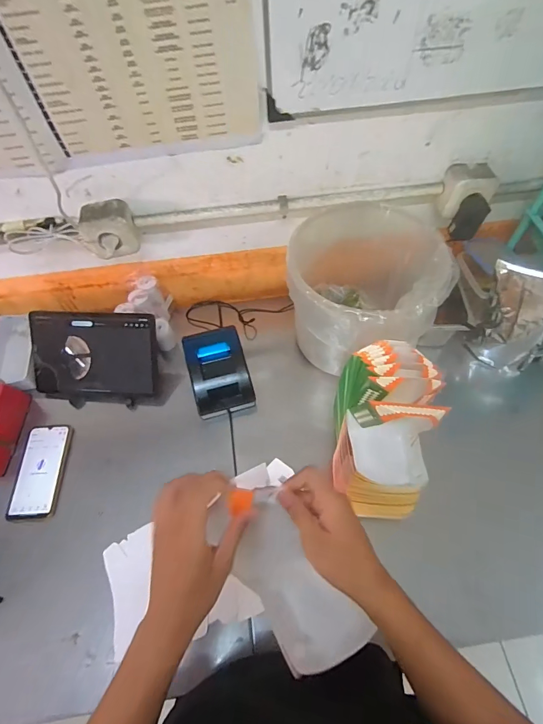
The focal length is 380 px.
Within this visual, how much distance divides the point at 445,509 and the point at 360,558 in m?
1.024

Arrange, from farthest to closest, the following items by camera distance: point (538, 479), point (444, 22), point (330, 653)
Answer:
1. point (538, 479)
2. point (444, 22)
3. point (330, 653)

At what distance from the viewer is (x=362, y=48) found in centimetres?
48.9

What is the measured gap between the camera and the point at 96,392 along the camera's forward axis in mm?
754

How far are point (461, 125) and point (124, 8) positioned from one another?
1.661 ft

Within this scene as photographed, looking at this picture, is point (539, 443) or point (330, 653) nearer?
point (330, 653)

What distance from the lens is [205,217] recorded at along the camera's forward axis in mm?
666

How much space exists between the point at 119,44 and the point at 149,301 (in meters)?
0.407

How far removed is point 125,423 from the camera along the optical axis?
75.2 centimetres

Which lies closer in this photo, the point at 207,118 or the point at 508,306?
the point at 207,118

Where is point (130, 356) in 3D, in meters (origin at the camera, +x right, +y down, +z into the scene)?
(-0.283, -0.011, 0.757)

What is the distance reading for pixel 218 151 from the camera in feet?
1.913

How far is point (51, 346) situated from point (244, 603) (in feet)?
1.894

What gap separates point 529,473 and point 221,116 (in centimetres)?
116.6

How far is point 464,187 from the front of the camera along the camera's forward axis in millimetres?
639

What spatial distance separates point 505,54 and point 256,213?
16.33 inches

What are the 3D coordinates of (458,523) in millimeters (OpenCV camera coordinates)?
(598, 517, 1204)

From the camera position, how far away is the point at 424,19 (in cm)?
47.0

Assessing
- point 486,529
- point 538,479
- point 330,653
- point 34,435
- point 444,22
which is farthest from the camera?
point 486,529

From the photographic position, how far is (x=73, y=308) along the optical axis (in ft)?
2.763

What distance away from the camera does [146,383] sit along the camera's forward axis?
756mm

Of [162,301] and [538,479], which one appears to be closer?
[162,301]

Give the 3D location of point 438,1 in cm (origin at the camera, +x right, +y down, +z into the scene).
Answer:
(20.4, -43.9, 45.7)
